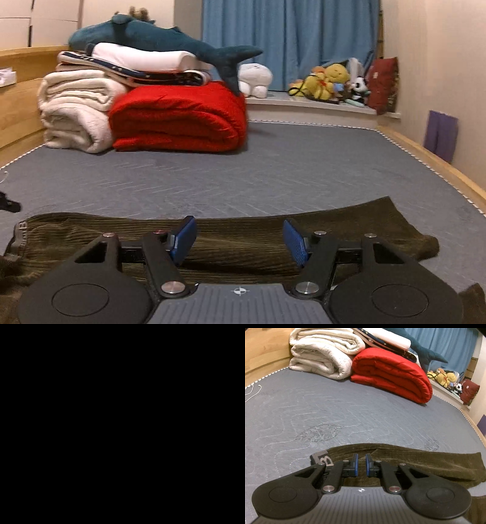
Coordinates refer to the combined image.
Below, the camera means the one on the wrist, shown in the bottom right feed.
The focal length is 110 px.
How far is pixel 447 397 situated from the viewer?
3.576 feet

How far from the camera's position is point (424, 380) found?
1.937 ft

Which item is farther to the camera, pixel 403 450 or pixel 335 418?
pixel 335 418

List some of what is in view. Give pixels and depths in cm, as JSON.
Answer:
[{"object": "red folded quilt", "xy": [392, 373], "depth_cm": 61.2}, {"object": "grey lettered waistband", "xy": [321, 458], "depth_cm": 22.4}, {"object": "grey mattress", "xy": [350, 412], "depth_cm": 43.8}]

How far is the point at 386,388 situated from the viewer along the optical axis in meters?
0.711

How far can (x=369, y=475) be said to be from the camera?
0.095 meters

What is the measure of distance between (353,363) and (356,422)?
455 mm

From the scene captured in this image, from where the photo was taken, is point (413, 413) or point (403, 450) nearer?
point (403, 450)

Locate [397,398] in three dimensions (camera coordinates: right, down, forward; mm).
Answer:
(226, -194, 683)

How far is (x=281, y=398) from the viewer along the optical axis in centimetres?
39.9

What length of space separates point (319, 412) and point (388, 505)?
0.399 metres

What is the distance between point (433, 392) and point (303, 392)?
1.344 meters

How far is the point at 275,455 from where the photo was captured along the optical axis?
22.1 centimetres

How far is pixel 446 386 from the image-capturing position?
3.655 feet

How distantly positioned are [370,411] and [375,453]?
0.784 feet

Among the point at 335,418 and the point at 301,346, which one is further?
the point at 301,346

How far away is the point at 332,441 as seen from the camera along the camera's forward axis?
312 millimetres

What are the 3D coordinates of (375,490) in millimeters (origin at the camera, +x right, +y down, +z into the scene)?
(8, 37, 59)
